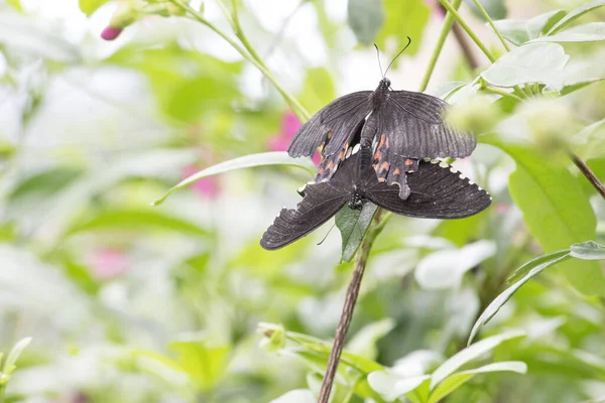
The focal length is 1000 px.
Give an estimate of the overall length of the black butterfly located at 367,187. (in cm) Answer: 8.2
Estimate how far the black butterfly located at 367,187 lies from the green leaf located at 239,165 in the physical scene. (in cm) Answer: 6.6
